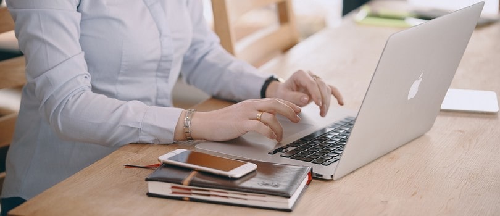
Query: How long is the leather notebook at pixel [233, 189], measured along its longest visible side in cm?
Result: 20
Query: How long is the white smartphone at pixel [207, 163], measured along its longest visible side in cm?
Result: 13
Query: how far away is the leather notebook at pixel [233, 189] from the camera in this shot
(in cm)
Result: 123
